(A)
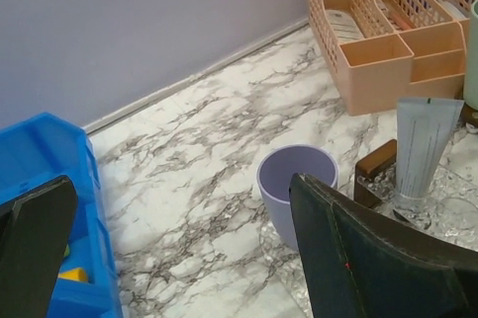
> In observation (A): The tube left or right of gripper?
right
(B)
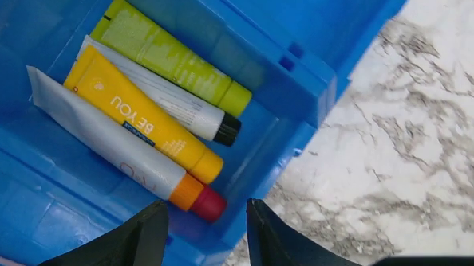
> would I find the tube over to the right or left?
left
